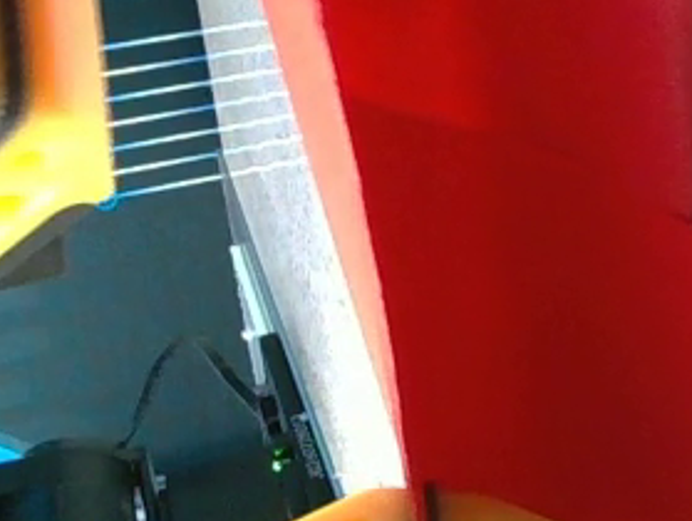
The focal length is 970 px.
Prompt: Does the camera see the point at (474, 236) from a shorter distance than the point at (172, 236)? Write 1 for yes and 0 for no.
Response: 1

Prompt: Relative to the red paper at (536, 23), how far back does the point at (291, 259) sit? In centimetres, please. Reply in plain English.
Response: It's 32.2 centimetres farther away.

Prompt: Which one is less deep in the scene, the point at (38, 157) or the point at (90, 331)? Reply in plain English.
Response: The point at (38, 157).

